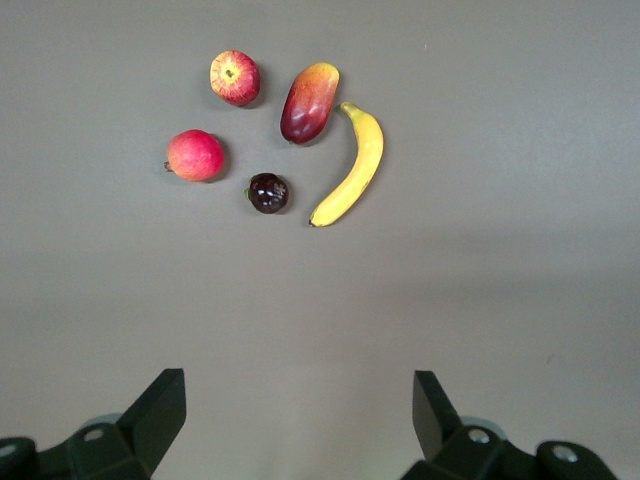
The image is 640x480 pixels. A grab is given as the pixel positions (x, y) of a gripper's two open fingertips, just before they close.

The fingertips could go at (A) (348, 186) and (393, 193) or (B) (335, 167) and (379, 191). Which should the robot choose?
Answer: B

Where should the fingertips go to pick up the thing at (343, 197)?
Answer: [[342, 168], [379, 178]]

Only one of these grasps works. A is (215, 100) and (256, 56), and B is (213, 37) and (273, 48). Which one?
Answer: A

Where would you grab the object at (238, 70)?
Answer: [[217, 104], [259, 57]]

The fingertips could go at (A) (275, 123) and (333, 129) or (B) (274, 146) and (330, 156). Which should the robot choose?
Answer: A

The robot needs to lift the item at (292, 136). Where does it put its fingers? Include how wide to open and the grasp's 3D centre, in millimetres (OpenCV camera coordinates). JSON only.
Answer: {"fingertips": [[282, 97], [336, 114]], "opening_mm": 83, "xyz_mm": [-20, -203, 566]}

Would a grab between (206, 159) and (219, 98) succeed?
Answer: No

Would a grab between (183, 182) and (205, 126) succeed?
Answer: Yes

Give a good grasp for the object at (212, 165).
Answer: [[191, 186], [202, 125]]

